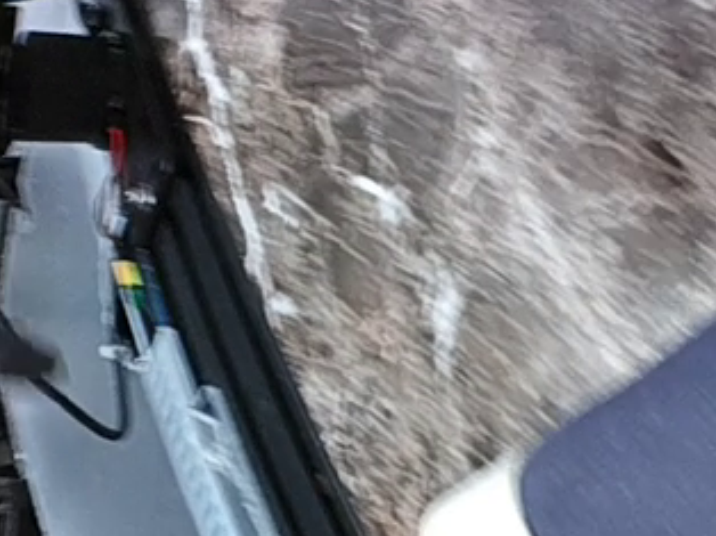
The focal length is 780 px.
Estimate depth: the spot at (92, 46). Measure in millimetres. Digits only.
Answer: 417
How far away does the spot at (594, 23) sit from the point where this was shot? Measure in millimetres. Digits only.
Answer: 181
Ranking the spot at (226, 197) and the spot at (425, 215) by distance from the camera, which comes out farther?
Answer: spot at (226, 197)
